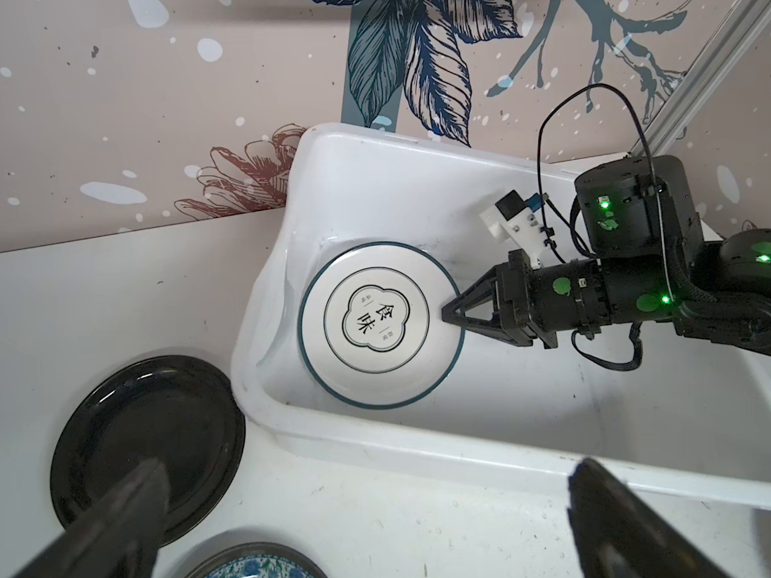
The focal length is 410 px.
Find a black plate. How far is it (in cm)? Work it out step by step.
Position in the image: (146, 444)
Endpoints: (63, 428), (239, 464)
Apparent span = sqrt((239 - 63)**2 + (464 - 428)**2) = 180 px
True span ~ 14.9 cm
Distance = focal length * true span / apparent span = 410 * 14.9 / 180 = 33.9 cm
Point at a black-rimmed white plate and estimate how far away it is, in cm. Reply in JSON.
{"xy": [381, 325], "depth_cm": 46.2}
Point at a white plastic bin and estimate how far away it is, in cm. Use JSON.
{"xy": [543, 459], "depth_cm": 26.3}
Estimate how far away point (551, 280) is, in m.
0.36
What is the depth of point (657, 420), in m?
0.41
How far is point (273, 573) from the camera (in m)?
0.32
